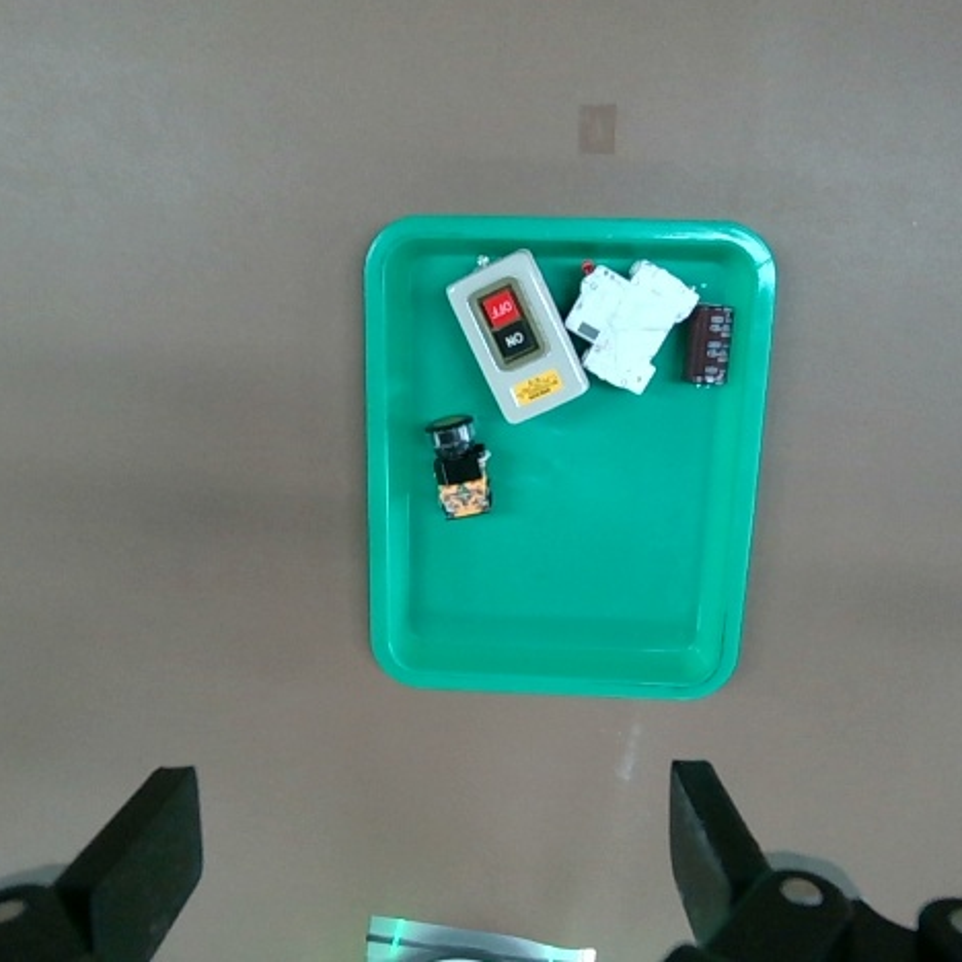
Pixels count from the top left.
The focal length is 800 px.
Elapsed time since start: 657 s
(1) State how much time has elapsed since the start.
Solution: 657 seconds have elapsed since the start.
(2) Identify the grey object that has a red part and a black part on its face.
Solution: It is an on/off push-button switch box.
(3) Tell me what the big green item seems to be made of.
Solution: It seems to be made of smooth, glossy plastic.
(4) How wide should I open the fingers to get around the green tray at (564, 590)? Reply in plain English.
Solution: 26.5 cm wide.
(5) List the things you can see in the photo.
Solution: I can see a green tray holding a grey on/off switch box, a white modular electrical part, a dark cylindrical capacitor and a push button with a black top and an orange base, plus black gripper jaws and a partly visible shiny packet on a brown surface.
